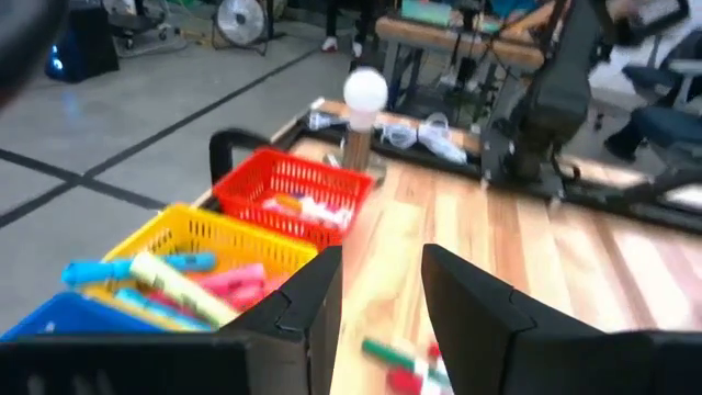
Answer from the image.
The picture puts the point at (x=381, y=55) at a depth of 2.40 meters.
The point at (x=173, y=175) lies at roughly 1.90 meters from the camera.
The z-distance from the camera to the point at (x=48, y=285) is 1.26 meters.
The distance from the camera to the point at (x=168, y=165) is 1.97 meters.
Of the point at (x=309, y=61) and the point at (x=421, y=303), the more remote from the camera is the point at (x=309, y=61).
